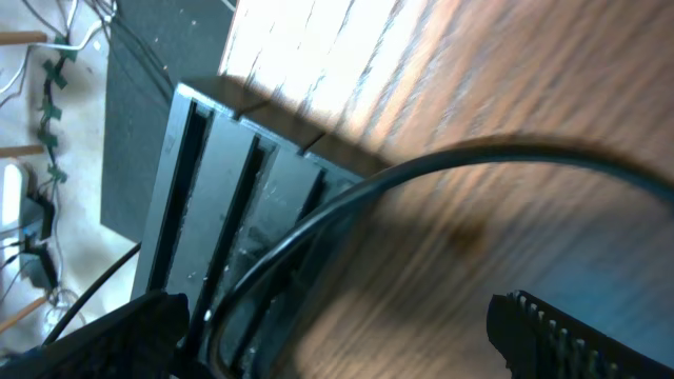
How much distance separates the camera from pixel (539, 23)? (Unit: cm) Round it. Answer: 8 cm
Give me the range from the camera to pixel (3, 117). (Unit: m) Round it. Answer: 1.29 m
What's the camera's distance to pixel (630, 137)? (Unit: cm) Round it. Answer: 9 cm
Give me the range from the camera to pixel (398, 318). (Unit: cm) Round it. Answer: 13 cm
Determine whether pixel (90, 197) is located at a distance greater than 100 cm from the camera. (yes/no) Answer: Yes
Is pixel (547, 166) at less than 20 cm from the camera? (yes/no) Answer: Yes
